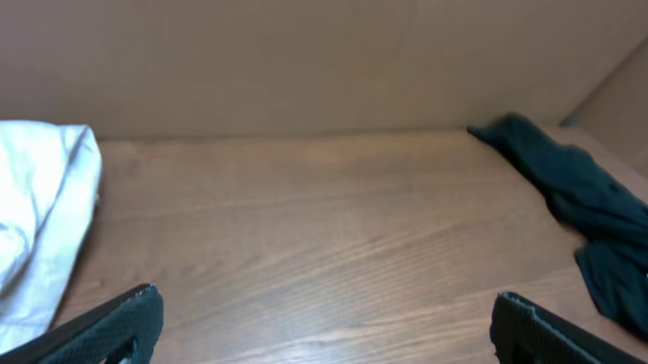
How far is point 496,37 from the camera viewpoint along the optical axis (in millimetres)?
636

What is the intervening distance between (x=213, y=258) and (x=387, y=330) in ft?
0.789

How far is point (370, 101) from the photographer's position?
2.181ft

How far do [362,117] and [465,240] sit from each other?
0.985ft

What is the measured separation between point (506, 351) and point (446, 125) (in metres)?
0.763

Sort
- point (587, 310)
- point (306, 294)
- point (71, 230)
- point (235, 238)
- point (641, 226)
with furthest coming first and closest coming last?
point (641, 226)
point (587, 310)
point (235, 238)
point (306, 294)
point (71, 230)

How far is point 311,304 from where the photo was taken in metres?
0.435

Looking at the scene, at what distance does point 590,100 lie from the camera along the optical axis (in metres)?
0.918

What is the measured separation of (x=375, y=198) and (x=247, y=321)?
0.293 metres

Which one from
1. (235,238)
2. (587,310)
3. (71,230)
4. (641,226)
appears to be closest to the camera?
(71,230)

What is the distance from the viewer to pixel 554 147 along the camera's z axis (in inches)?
28.85

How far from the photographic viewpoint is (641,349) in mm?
484

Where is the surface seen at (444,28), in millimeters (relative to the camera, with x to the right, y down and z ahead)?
(206, -262, 583)

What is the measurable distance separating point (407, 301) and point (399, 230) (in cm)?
12.2

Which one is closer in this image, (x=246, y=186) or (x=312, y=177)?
(x=246, y=186)

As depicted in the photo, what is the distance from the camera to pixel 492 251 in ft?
1.842

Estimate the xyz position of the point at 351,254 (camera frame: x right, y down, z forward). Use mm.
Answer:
(39, 105, 500)

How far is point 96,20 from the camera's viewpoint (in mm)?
427

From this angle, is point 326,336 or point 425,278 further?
point 425,278

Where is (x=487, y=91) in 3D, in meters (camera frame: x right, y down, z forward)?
(0.358, -0.199, 0.749)

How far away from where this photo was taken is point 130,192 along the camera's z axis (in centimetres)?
50.0

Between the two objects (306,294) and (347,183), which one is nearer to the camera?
(306,294)

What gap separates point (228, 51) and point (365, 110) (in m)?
0.284
